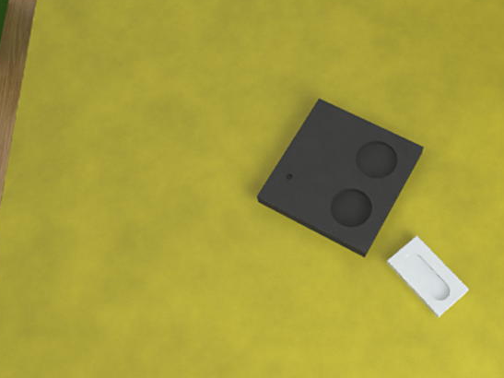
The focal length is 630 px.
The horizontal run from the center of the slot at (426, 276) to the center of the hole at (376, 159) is 5.2 inches.
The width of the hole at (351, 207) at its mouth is 1.7 inches.
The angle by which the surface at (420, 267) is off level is 1°.
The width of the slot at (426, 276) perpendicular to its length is 0.8 inches.
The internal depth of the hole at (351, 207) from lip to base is 0.4 inches.
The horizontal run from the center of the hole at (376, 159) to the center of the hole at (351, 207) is 2.4 inches.
